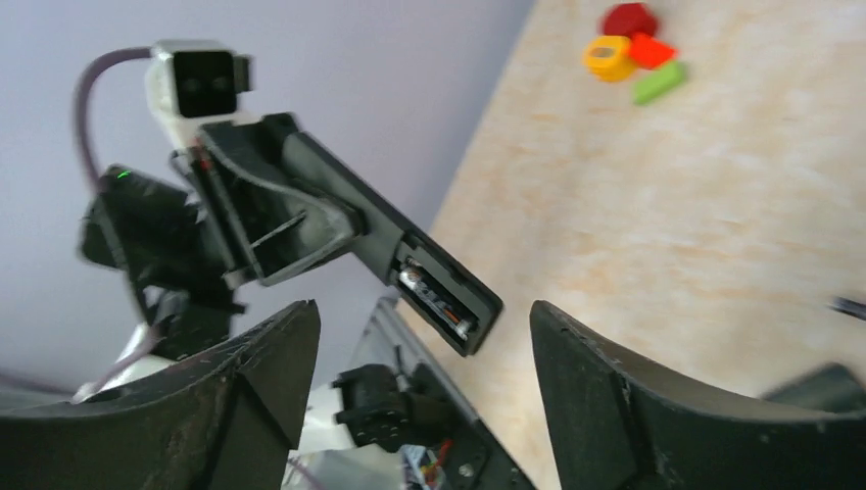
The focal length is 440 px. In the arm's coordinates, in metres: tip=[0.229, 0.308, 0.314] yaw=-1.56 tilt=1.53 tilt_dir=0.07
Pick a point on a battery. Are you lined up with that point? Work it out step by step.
Battery: pixel (413, 278)
Going straight down, the gripper lands at: (784, 435)
Offset right in the image ≈ -0.038 m
Offset up in the image ≈ 0.040 m
Image right, in the arm's axes = (cos(yaw), sin(yaw)) = (cos(-1.56), sin(-1.56)) = (0.011, -1.000)
Image up, in the arm's axes = (-sin(yaw), cos(yaw)) = (1.000, 0.011)
Move = offset right × image right + offset up × image up = -0.038 × (0.011, -1.000) + 0.040 × (1.000, 0.011) = (0.040, 0.038) m
New position = tip + move = (0.229, 0.308) + (0.040, 0.038) = (0.269, 0.346) m
Length of the move = √(0.040² + 0.038²) = 0.055 m
Lined up (within 0.02 m)? 0.055 ≥ 0.02, so no
